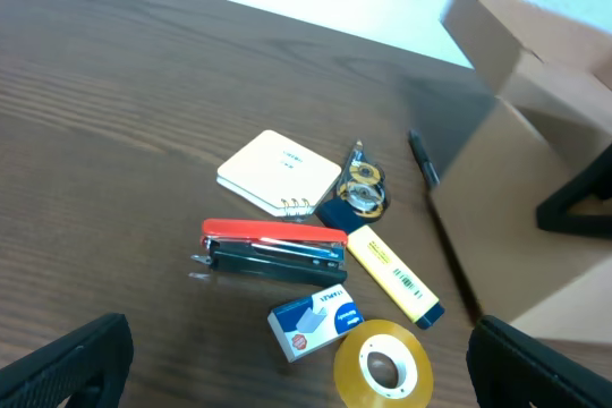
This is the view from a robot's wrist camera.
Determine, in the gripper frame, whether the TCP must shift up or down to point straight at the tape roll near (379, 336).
down
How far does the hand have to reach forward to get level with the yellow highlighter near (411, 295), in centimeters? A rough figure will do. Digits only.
13
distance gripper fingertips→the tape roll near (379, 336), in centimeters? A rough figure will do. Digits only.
14
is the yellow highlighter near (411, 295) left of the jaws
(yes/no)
no
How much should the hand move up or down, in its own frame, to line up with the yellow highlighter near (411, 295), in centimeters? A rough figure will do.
down: 9
